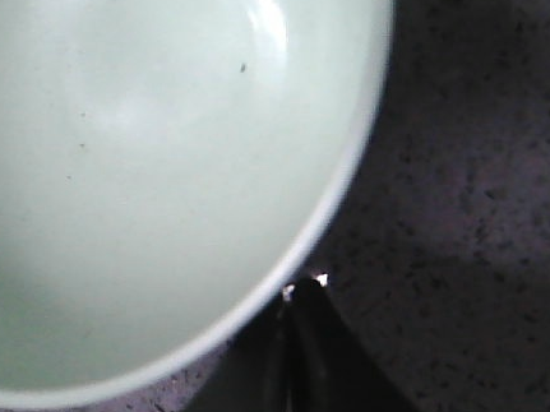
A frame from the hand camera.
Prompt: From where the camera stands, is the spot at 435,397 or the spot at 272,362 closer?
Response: the spot at 272,362

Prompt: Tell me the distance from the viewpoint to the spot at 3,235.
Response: 5.8 inches

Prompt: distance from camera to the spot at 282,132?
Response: 5.7 inches

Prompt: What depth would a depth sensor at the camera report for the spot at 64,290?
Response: 5.5 inches

